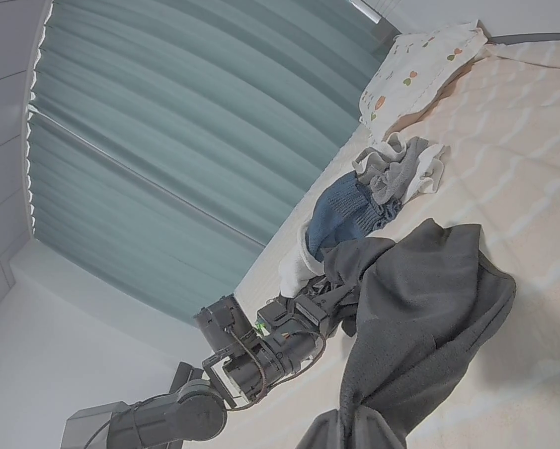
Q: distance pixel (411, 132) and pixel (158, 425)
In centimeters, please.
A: Around 72.1 cm, point to point.
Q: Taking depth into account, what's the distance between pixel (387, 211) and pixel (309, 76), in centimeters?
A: Around 134.0 cm.
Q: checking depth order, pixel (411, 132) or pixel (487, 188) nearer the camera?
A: Pixel (487, 188) sits closer.
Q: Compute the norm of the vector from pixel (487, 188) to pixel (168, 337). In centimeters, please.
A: approx 325.7 cm
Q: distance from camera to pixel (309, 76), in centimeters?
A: Roughly 148.2 cm from the viewpoint.
